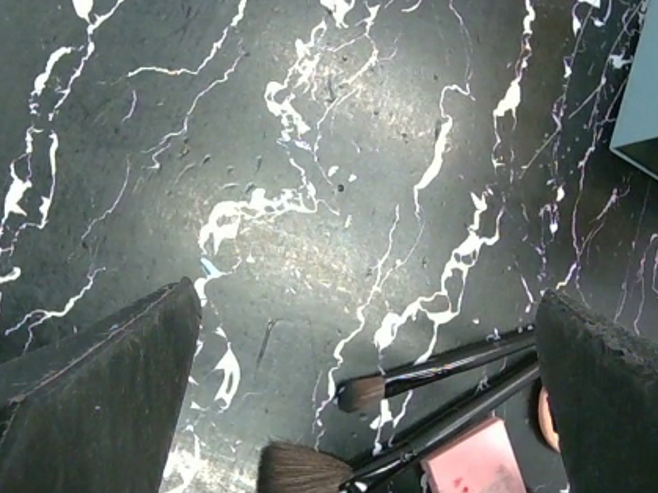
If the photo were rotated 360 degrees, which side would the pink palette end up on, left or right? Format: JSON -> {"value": "right"}
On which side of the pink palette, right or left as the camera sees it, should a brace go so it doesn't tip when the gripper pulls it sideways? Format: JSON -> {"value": "left"}
